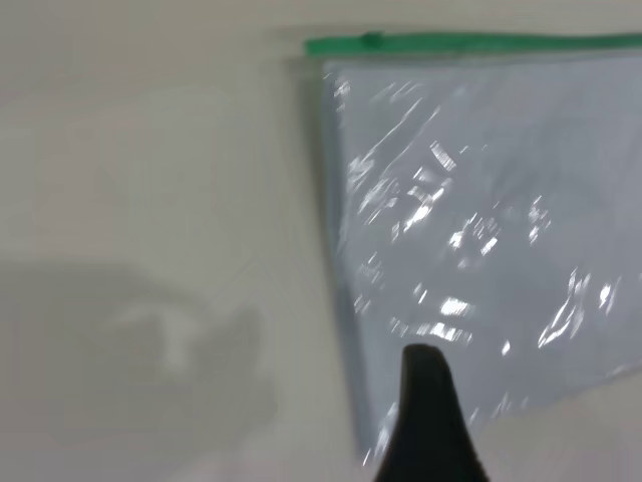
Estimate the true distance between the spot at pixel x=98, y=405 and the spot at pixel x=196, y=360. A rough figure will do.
2 inches
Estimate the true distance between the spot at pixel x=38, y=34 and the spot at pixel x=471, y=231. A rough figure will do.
10 inches
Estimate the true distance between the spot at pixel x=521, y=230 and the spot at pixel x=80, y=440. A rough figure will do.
11 inches
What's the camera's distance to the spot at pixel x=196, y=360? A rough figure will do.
13 inches
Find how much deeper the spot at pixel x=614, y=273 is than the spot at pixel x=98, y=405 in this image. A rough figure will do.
5 inches
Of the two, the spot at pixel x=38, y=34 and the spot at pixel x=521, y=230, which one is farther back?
The spot at pixel x=521, y=230
